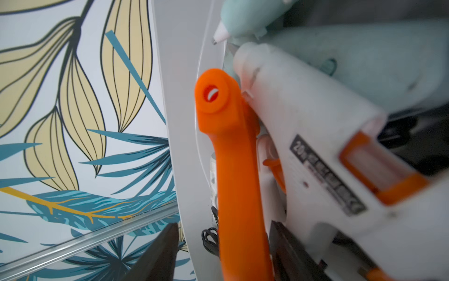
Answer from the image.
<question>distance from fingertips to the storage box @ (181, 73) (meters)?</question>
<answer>About 0.183 m.</answer>
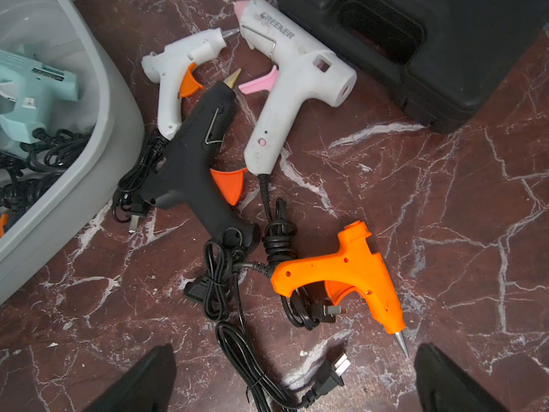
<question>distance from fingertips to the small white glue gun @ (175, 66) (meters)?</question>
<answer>About 0.327 m.</answer>
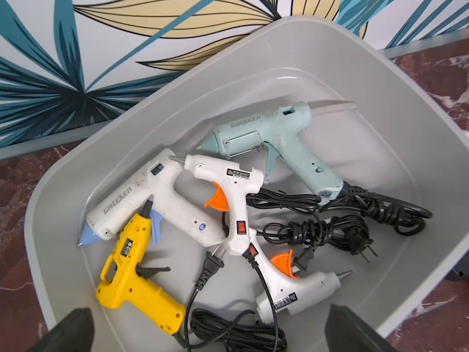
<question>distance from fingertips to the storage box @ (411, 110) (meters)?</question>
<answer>About 0.350 m.</answer>
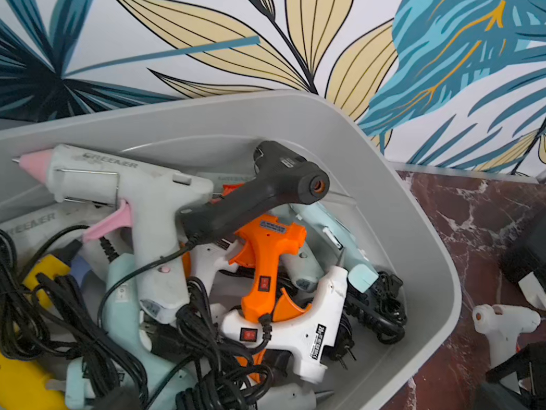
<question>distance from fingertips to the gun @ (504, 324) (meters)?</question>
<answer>About 0.422 m.</answer>
